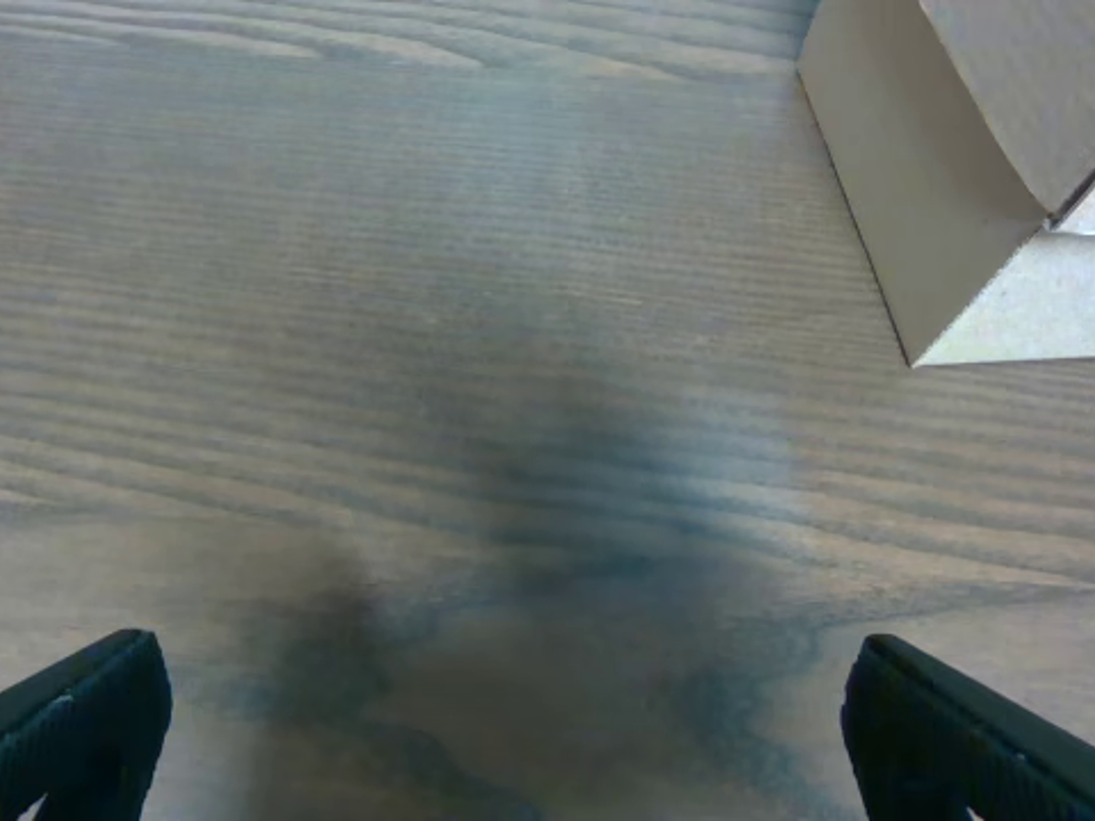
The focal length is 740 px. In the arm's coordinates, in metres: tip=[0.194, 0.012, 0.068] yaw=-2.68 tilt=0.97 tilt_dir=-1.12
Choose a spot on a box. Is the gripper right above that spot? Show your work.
Box: pixel (1014, 286)
Spot straight below the gripper: (491, 737)
Gap right in the picture ≈ 0.126 m
Gap up in the picture ≈ 0.098 m
Picture right, in the arm's axes = (cos(yaw), sin(yaw)) = (cos(-2.68), sin(-2.68)) = (-0.895, -0.445)
Picture up, in the arm's axes = (-sin(yaw), cos(yaw)) = (0.445, -0.895)
Move = gap right * picture right + gap up * picture up = 0.126 * (-0.895, -0.445) + 0.098 * (0.445, -0.895) = (-0.069, -0.144) m
New position = tip + move = (0.194, 0.012) + (-0.069, -0.144) = (0.125, -0.132) m
Distance to move = sqrt((-0.069)^2 + (-0.144)^2) = 0.160 m
Lined up (within 0.02 m)? 0.160 >= 0.02, so no
